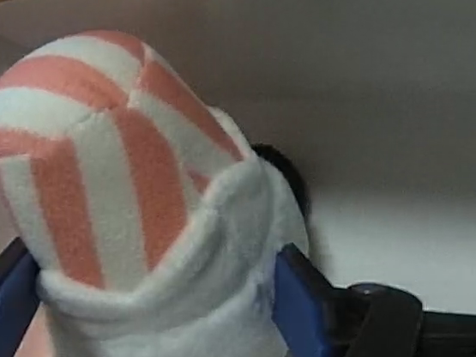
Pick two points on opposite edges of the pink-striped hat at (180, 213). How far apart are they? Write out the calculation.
True size ≈ 5.5 cm
Edges: (37, 265), (281, 177)
Apparent size = √((281 − 37)² + (265 − 177)²) = 259 px
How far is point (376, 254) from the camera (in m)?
0.186
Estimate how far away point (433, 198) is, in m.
0.180
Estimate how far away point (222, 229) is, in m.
0.122
